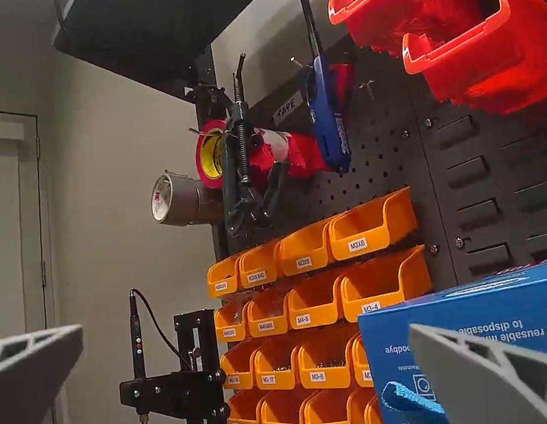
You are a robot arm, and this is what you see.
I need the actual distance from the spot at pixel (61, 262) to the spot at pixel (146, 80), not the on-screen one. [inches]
Around 59.9 inches
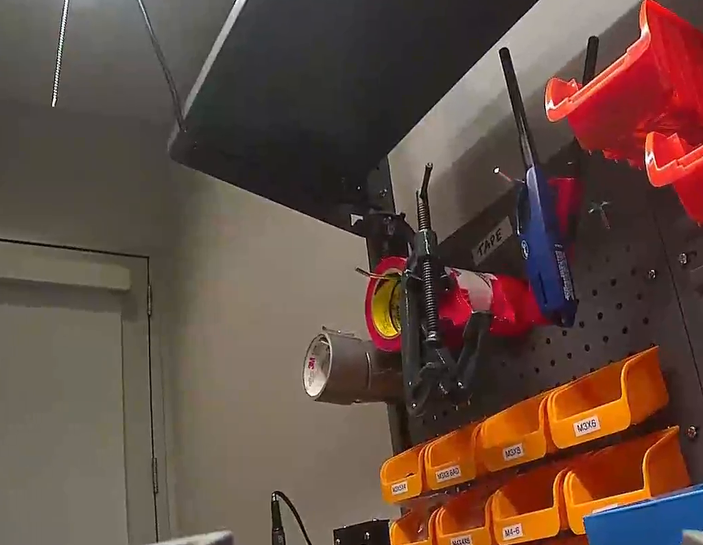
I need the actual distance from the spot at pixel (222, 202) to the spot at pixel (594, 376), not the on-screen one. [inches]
Around 65.8 inches
